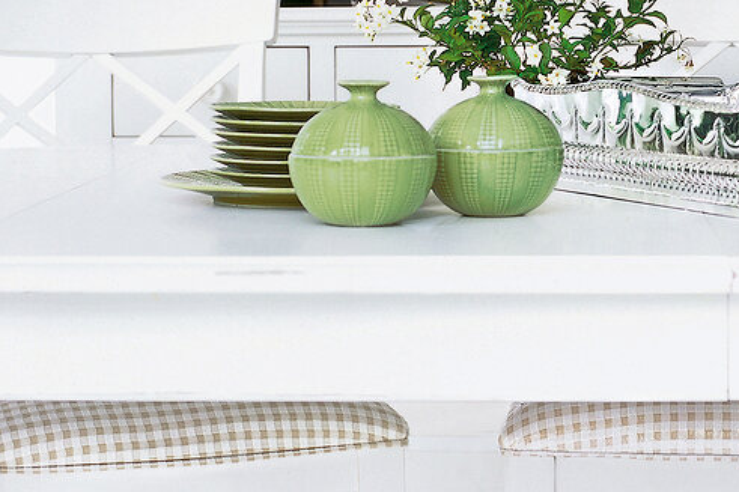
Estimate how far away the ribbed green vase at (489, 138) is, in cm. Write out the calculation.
Edge pixels: (496, 76), (496, 217)
Actual size ≈ 11.4 cm
Size in pixels = 217 − 76 = 141 px
Focal length ≈ 1750 px
Depth = focal length × actual size / size in pixels = 1750 × 11.4 / 141 = 141.5 cm
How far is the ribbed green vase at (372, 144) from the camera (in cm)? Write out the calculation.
Edge pixels: (290, 153), (437, 152)
Actual size ≈ 11.4 cm
Size in pixels = √((437 − 290)² + (153 − 152)²) = 147 px
Depth = focal length × actual size / size in pixels = 1750 × 11.4 / 147 = 135.7 cm
